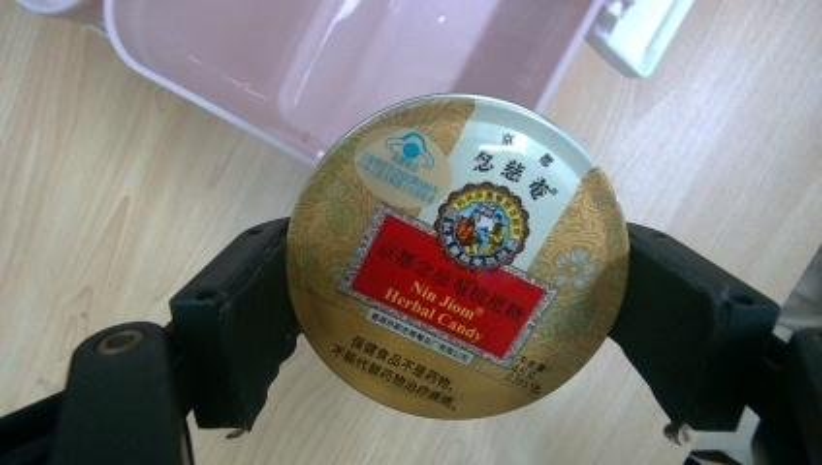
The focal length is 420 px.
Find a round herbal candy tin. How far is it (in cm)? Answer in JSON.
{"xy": [458, 235], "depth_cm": 8.2}
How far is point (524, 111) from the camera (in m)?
0.077
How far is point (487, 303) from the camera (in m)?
0.086
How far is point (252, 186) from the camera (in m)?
0.281
